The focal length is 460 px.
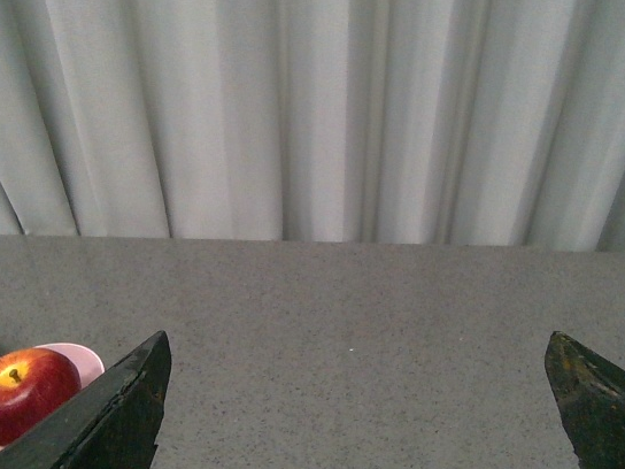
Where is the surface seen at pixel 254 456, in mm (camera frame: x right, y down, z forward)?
(-50, 191, 388)

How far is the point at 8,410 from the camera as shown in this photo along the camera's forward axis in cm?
33.9

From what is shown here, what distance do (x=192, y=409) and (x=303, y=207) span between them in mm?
354

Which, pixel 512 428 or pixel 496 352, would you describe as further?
pixel 496 352

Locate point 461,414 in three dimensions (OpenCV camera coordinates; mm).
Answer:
(139, 169, 425)

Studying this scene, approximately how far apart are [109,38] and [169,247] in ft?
0.944

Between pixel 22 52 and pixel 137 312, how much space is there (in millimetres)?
362

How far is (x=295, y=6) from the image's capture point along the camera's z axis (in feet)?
1.837

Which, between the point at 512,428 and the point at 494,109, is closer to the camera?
the point at 512,428

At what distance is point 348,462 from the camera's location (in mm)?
384

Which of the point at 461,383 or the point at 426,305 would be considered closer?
the point at 461,383

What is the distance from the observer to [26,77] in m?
0.587

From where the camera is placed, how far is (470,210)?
711 mm

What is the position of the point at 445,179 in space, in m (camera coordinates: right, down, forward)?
(0.197, -0.081, 0.683)

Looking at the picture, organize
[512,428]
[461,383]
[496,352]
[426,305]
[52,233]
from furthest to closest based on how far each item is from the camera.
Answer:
1. [52,233]
2. [426,305]
3. [496,352]
4. [461,383]
5. [512,428]

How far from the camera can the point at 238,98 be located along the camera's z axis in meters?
0.586

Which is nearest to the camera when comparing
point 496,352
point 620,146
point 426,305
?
point 496,352

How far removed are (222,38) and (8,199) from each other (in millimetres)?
409

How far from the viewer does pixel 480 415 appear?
424mm

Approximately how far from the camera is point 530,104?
593 millimetres

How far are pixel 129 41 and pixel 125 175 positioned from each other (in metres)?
0.178

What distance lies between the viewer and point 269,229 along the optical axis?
70.1cm

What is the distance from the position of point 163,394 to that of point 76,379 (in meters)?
0.339
